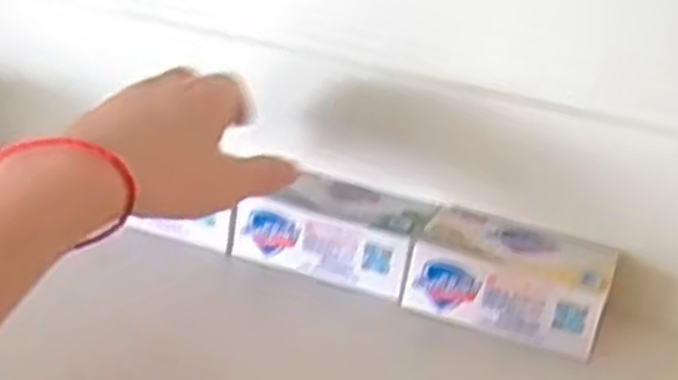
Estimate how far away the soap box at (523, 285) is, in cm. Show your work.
Endpoints: (411, 251), (605, 307)
Actual size ~ 10.4 cm
Size in the image = sqrt((605 - 411)**2 + (307 - 251)**2) = 202 px
Focal length ~ 960 px
Depth = focal length * actual size / size in the image = 960 * 10.4 / 202 = 49.4 cm
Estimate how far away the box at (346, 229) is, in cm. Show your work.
Endpoints: (237, 206), (408, 252)
Actual size ~ 9.7 cm
Size in the image = sqrt((408 - 237)**2 + (252 - 206)**2) = 177 px
Depth = focal length * actual size / size in the image = 960 * 9.7 / 177 = 52.6 cm
